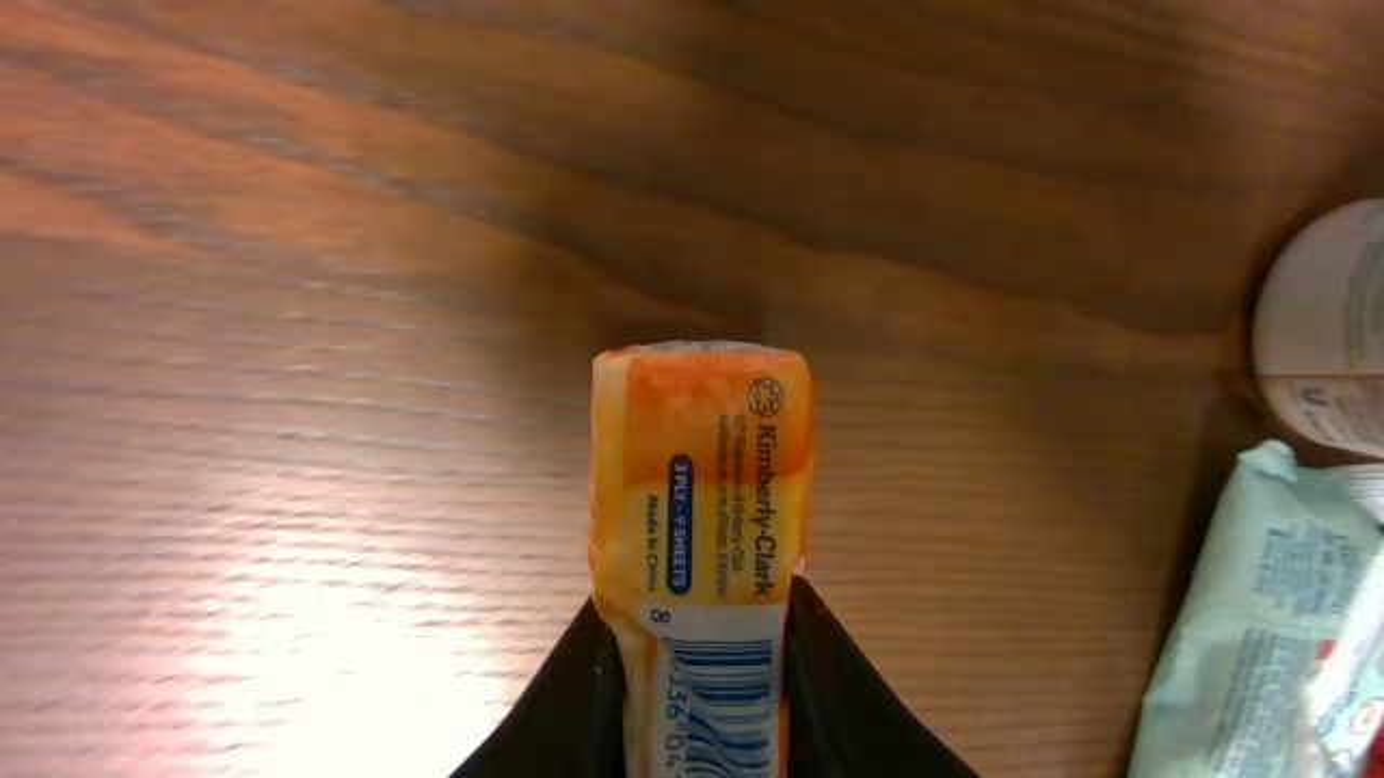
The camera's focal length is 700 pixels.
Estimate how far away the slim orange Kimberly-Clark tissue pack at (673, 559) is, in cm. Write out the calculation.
True size ≈ 2.4 cm
Edge pixels: (588, 557), (800, 562)
Apparent size = √((800 - 588)² + (562 - 557)²) = 212 px
Distance from the camera = focal length × true size / apparent size = 700 × 2.4 / 212 = 7.9 cm
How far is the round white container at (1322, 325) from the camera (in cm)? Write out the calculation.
True size ≈ 5.8 cm
Edge pixels: (1318, 219), (1318, 441)
Apparent size = 441 - 219 = 222 px
Distance from the camera = focal length × true size / apparent size = 700 × 5.8 / 222 = 18.3 cm
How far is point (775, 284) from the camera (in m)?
0.156
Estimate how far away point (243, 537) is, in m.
0.136
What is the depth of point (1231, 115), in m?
0.180
